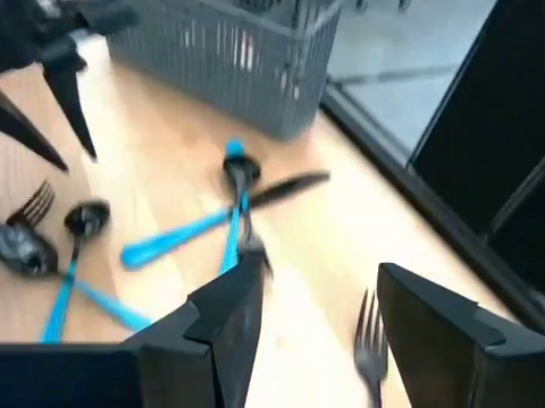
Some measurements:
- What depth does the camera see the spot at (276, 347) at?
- 0.275 metres.
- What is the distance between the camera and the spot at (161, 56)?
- 0.475 metres.
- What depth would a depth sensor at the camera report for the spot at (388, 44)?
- 2.938 metres.
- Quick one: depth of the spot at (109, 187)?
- 0.365 metres.
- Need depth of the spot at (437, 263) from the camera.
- 0.349 metres.
